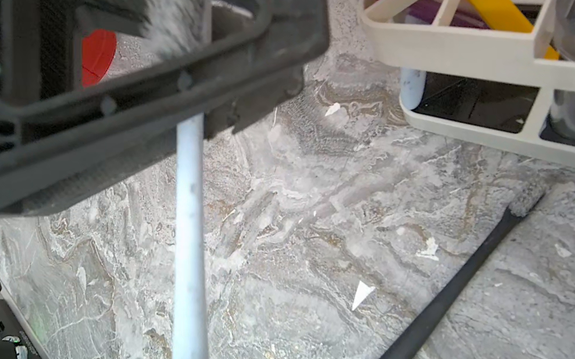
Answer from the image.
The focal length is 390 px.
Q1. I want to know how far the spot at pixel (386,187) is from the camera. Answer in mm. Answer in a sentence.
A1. In camera coordinates, the spot at pixel (386,187) has a depth of 298 mm.

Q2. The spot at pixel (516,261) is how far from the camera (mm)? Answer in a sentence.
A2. From where the picture was taken, the spot at pixel (516,261) is about 258 mm away.

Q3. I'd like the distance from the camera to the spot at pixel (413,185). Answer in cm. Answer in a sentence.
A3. In this image, the depth of the spot at pixel (413,185) is roughly 29.1 cm.

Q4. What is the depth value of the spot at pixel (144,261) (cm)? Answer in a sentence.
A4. Seen from the camera, the spot at pixel (144,261) lies at a depth of 37.2 cm.

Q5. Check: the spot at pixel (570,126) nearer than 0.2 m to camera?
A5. Nope.

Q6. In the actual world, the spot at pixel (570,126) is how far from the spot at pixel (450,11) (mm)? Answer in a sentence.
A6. The estimated distance from the spot at pixel (450,11) to the spot at pixel (570,126) is 104 mm.

